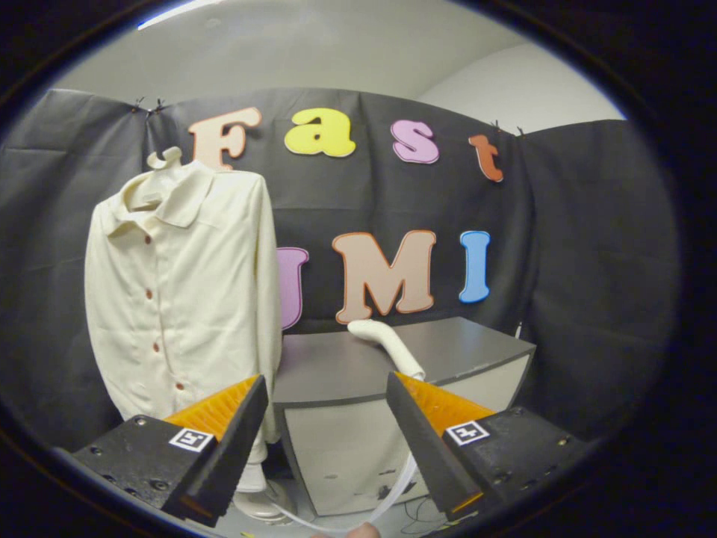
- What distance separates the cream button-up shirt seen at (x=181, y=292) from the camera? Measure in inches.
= 12
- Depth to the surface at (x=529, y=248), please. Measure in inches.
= 39
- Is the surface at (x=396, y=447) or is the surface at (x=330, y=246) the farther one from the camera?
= surface at (x=330, y=246)
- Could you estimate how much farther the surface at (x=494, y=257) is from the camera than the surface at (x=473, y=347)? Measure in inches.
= 17
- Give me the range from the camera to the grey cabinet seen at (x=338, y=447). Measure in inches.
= 12
